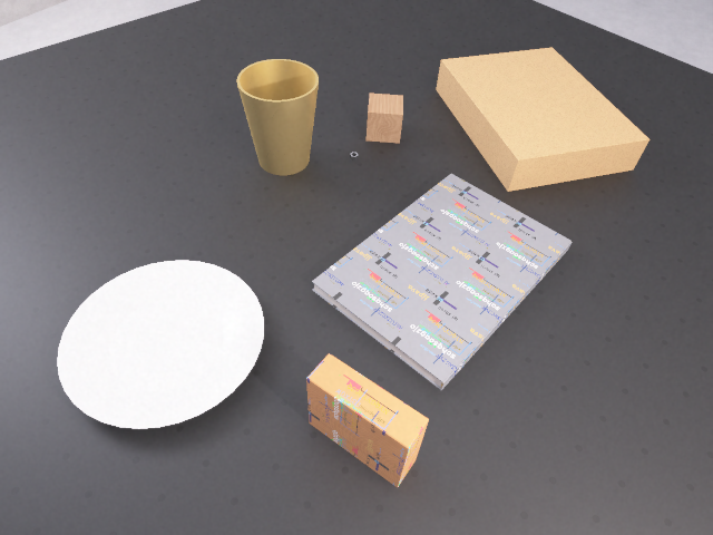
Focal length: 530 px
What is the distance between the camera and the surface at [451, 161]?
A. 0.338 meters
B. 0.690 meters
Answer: B.
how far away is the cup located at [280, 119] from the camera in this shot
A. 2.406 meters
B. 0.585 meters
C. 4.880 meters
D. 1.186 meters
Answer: B.
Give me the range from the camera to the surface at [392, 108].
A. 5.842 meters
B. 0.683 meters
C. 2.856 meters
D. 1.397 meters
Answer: B.
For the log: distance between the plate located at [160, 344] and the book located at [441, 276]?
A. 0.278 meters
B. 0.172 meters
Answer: A.
